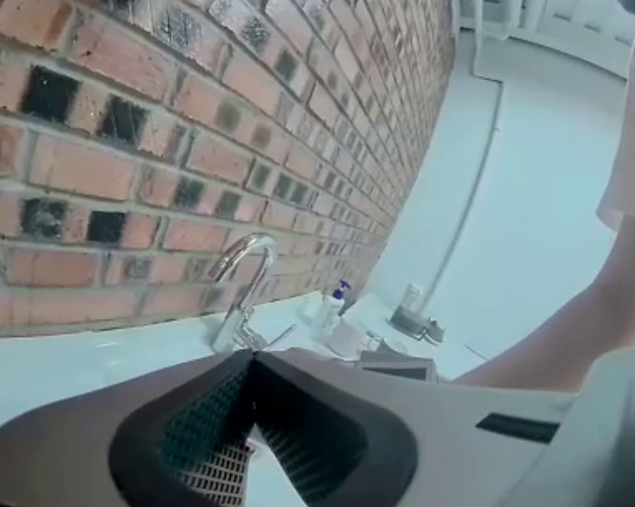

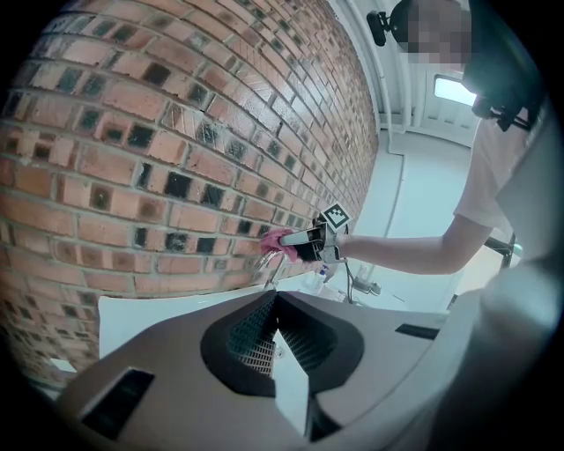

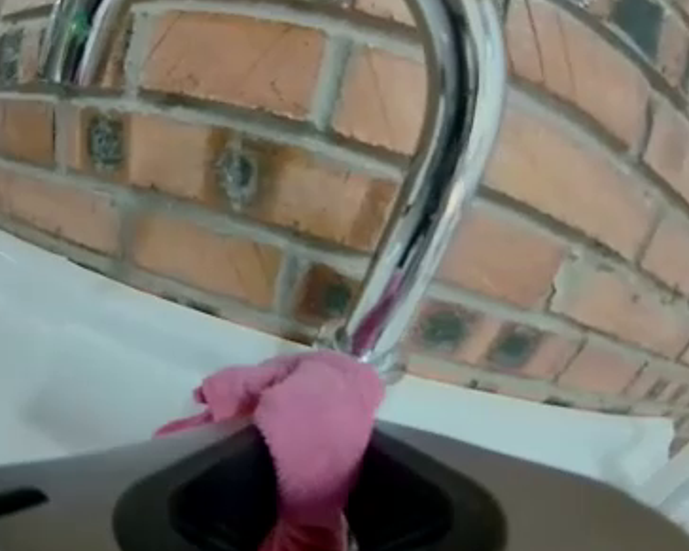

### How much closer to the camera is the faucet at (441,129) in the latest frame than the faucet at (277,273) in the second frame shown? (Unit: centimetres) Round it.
38 centimetres

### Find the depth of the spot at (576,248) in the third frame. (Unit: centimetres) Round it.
17 centimetres

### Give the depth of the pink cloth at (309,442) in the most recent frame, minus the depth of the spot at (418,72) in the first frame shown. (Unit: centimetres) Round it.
-77 centimetres

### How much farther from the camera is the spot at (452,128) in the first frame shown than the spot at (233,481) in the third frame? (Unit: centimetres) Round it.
143 centimetres

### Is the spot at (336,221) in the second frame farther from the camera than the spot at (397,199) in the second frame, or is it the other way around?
the spot at (397,199) in the second frame

